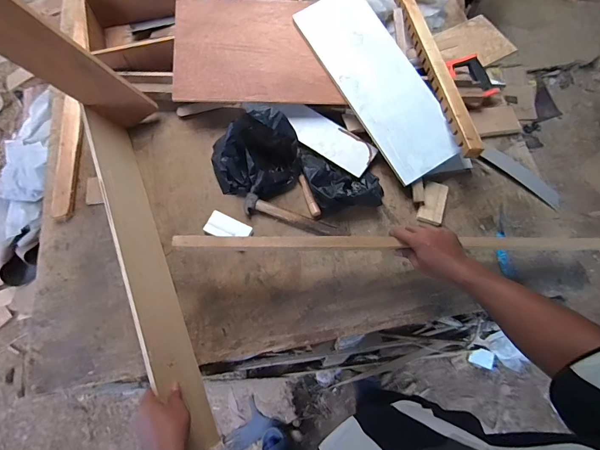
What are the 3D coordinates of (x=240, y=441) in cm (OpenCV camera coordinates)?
(-24.4, 88.5, 140.6)

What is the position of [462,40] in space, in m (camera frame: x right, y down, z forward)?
(0.483, -0.547, 1.013)

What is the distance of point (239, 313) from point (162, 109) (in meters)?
0.567

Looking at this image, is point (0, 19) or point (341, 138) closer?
point (0, 19)

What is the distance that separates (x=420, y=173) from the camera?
80.1cm

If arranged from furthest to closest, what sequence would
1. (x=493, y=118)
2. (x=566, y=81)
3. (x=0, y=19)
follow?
1. (x=566, y=81)
2. (x=493, y=118)
3. (x=0, y=19)

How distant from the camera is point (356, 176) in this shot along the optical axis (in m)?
0.829

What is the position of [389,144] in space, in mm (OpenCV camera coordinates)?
(214, -191, 814)

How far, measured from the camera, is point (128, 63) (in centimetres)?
87.6

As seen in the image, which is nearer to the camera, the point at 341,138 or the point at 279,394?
the point at 341,138

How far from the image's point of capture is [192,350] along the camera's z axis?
2.259ft

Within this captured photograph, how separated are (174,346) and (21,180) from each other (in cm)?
82.6

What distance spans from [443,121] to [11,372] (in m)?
1.069

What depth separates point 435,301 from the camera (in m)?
0.753

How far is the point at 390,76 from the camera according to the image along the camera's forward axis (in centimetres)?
83.4

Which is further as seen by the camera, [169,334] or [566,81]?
[566,81]

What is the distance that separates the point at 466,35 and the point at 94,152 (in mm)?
1059

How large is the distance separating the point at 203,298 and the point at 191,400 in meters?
0.196

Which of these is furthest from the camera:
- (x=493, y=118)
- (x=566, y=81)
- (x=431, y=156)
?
(x=566, y=81)

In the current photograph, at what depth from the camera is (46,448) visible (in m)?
1.404

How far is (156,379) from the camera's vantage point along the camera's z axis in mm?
579

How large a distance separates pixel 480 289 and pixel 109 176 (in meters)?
0.743

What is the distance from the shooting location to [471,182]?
861mm
